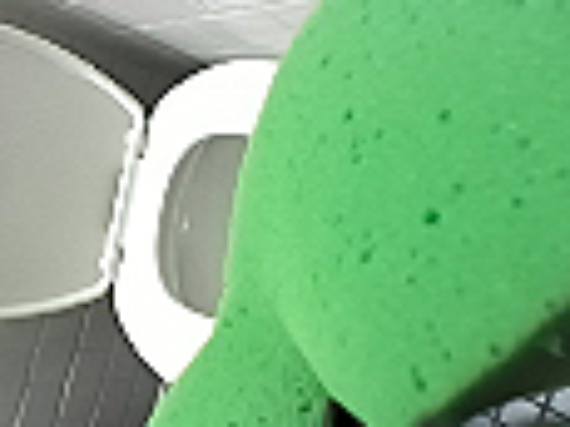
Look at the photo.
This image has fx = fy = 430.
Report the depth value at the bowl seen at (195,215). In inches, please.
25.7

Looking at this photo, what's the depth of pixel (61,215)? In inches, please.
23.8

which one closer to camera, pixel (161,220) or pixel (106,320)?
pixel (161,220)

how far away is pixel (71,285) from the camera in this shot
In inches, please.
23.8

